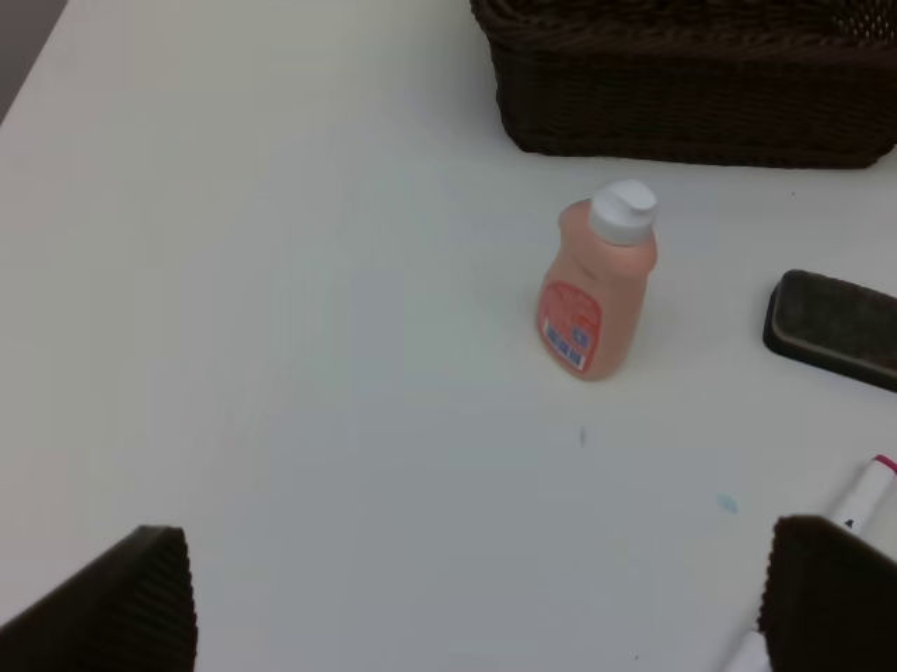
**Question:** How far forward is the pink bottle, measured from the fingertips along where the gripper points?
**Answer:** 242mm.

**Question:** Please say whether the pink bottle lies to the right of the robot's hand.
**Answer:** Yes.

